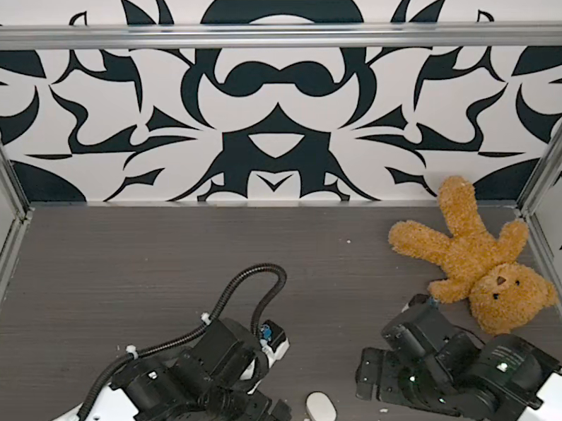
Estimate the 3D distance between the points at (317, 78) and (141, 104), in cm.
35.5
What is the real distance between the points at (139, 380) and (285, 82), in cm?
70.8
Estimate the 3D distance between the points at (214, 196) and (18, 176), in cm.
44.8
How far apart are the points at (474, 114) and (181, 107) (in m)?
0.609
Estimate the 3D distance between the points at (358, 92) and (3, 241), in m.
0.853
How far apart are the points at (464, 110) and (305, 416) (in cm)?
70.2
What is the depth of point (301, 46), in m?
0.989
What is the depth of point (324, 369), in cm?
98.1
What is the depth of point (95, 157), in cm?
118.6
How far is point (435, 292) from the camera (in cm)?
105.8
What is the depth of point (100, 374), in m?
0.538
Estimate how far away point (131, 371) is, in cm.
55.3
